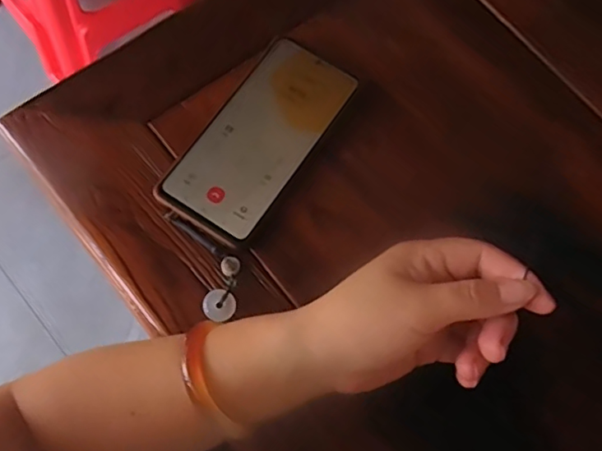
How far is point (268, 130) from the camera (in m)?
0.389
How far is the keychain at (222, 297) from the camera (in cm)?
36.5
